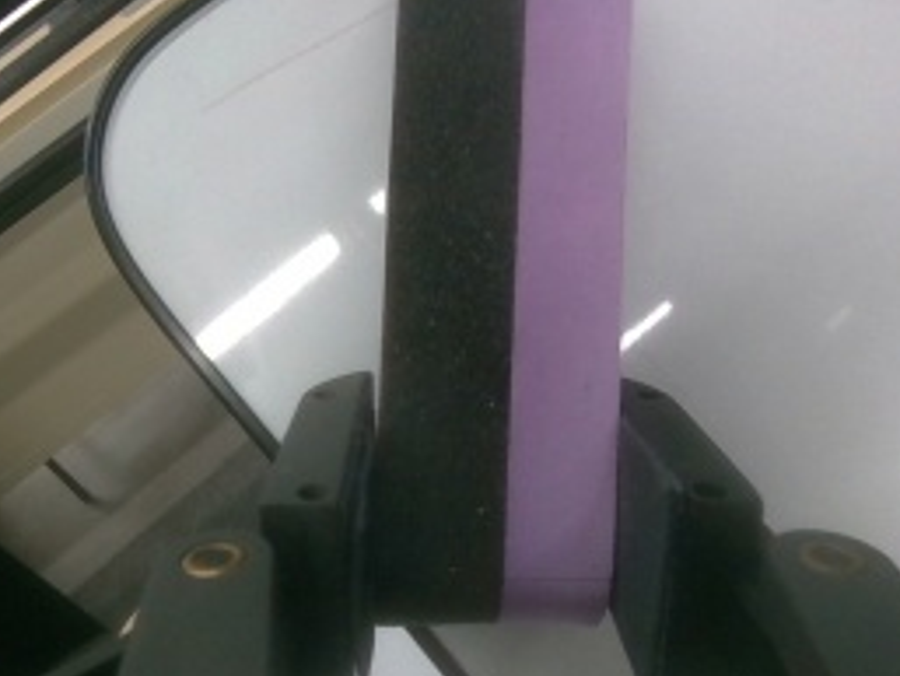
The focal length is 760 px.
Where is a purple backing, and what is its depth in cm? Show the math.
Position in the image: (579, 8)
Edge pixels: (515, 290), (616, 294)
Apparent size = √((616 - 515)² + (294 - 290)²) = 101 px
Physical size ≈ 1.2 cm
Depth = focal length · physical size / apparent size = 760 · 1.2 / 101 = 9.0 cm
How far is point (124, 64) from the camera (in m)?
0.14
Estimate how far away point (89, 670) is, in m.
0.07
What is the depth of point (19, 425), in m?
1.32
